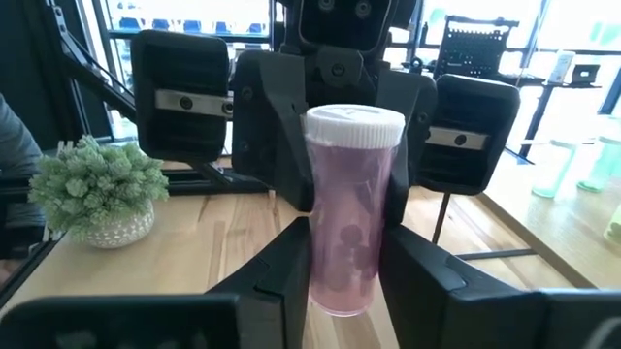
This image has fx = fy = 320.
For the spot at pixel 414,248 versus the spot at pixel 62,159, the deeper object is the spot at pixel 62,159.
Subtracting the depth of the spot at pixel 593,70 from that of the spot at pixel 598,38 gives 1.16 m.
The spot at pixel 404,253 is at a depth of 0.08 m.
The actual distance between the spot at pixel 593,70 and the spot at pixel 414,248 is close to 3.17 m.
